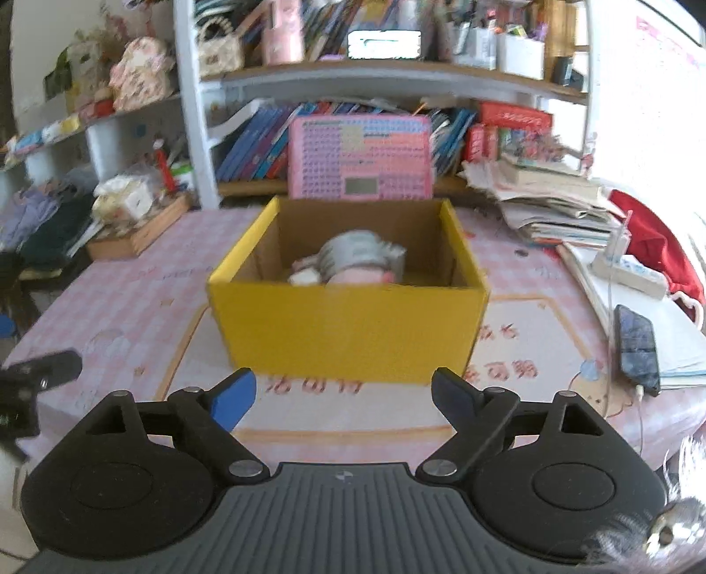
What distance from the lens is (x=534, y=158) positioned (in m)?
0.668

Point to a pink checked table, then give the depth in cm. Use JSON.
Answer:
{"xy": [133, 300], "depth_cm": 45.9}

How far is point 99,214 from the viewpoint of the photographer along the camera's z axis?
0.590 metres

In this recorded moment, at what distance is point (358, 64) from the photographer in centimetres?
57.8

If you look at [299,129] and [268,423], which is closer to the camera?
[268,423]

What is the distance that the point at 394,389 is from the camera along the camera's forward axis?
1.050ft

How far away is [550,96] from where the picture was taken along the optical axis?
0.621 metres

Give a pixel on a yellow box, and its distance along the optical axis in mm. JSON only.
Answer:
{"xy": [349, 327], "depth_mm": 284}

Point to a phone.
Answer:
(638, 345)

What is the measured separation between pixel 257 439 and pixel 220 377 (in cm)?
9.2

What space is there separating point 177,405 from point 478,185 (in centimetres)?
64.2

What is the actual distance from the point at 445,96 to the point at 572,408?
86.2 centimetres

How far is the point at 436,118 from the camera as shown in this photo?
0.689m

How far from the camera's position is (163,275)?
51.9 cm

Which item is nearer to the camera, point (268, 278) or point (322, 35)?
point (268, 278)

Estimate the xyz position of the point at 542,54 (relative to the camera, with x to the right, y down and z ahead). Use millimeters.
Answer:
(450, -540, 486)

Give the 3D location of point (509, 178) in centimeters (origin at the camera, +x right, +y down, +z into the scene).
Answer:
(35.0, -24.2, 59.2)

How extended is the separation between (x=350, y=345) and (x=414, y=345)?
58 mm

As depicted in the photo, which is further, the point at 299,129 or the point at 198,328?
the point at 299,129

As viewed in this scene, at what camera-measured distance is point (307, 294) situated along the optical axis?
10.48 inches
